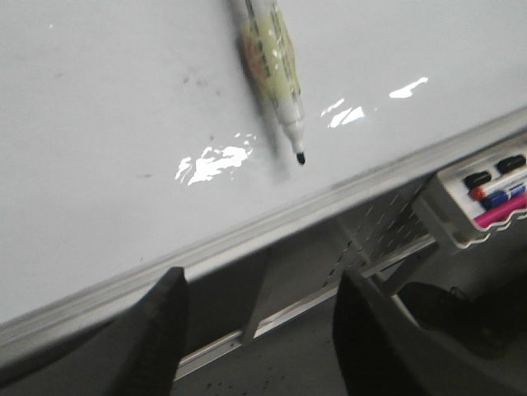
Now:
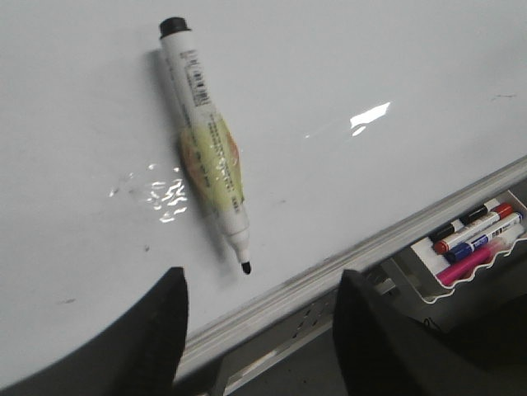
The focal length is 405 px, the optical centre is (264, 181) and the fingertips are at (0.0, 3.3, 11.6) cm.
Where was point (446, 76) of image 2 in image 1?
out of view
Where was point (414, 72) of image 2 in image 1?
out of view
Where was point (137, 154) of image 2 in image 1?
[204, 48]
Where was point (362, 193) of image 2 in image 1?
[408, 108]
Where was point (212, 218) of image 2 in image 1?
[268, 115]
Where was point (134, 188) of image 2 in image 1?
[201, 79]
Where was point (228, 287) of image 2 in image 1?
[281, 183]
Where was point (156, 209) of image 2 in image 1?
[219, 102]
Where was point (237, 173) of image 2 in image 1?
[294, 68]
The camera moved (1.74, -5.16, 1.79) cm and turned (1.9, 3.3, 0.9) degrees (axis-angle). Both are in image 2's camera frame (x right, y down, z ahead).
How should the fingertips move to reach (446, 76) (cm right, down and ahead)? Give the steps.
Match in image 1: out of view, so can't triangulate
Depth by eye ≈ 31.3 cm
Right of the camera = (x - centre x) × depth / focal length = (446 - 264) × 31.3 / 405 = 14.1 cm
Down from the camera = (y - centre y) × depth / focal length = (76 - 181) × 31.3 / 405 = -8.1 cm
From the fingertips = (right, down, depth) - fingertips = (14.1, -8.1, 31.3) - (0.0, 3.3, 11.6) = (14.1, -11.4, 19.7) cm
Is that point where the fingertips would close? no
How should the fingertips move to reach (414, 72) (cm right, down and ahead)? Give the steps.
Match in image 1: out of view, so can't triangulate
Depth by eye ≈ 29.7 cm
Right of the camera = (x - centre x) × depth / focal length = (414 - 264) × 29.7 / 405 = 11.0 cm
Down from the camera = (y - centre y) × depth / focal length = (72 - 181) × 29.7 / 405 = -8.0 cm
From the fingertips = (right, down, depth) - fingertips = (11.0, -8.0, 29.7) - (0.0, 3.3, 11.6) = (11.0, -11.3, 18.1) cm
Is that point where the fingertips would close? no
